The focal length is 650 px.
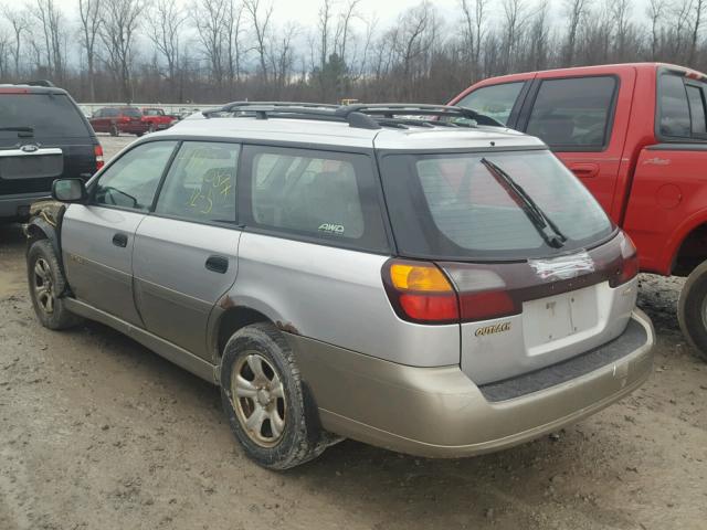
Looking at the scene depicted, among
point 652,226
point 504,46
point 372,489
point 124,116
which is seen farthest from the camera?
point 504,46

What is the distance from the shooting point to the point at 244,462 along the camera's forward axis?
3342 mm

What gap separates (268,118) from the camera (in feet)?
12.1

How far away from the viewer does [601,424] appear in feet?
12.5

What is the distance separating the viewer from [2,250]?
27.1 feet

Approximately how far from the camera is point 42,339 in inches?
196

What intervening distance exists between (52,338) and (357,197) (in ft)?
10.8

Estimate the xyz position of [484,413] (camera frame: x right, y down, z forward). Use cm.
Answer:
(51, 57, 251)

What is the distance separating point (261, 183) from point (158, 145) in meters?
1.15

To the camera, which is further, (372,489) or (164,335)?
(164,335)

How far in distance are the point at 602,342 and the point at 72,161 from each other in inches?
272

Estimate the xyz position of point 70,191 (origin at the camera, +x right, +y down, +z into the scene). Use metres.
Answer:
(-1.94, -0.50, 4.46)

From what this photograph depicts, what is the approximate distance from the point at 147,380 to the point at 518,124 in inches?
148

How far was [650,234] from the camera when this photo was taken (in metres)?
4.74

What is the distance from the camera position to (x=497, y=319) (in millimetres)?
2598

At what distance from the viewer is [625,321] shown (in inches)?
130

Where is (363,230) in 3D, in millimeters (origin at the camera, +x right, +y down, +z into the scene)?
(45, -149, 2777)

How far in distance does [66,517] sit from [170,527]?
47cm

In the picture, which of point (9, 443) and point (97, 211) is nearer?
point (9, 443)

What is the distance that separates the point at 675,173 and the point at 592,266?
2056 millimetres

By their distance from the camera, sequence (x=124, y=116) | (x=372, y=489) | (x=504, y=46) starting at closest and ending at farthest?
(x=372, y=489), (x=124, y=116), (x=504, y=46)

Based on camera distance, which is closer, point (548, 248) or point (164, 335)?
point (548, 248)

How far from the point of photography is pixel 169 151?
399cm
